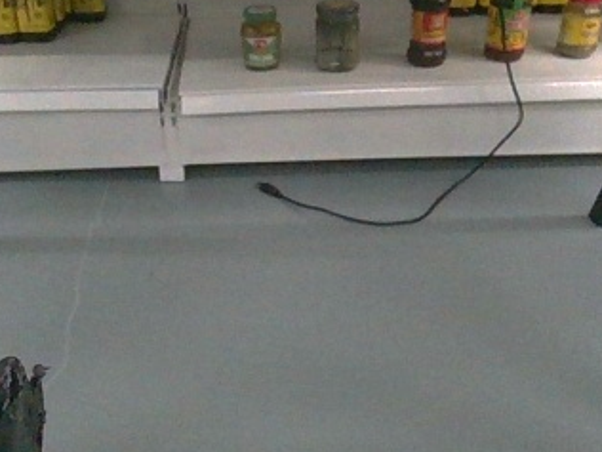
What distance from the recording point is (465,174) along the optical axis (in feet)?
4.482

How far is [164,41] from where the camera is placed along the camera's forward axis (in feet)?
4.649

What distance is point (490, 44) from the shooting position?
4.373ft

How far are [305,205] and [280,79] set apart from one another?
0.215m

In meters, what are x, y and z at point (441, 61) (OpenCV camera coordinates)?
(0.238, -0.285, 1.322)

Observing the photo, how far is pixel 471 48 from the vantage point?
4.586 feet

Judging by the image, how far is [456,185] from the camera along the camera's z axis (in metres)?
1.332

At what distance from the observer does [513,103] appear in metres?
1.284

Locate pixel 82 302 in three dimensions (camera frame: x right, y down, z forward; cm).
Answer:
(-29.9, 10.2, 103.9)

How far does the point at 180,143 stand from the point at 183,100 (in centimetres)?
8.3

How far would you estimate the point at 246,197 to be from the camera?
1.286m

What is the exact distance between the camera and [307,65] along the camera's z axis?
4.349ft

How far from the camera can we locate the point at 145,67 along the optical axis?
4.258ft

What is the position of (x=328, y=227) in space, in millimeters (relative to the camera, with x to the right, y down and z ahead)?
(40, 1, 1209)
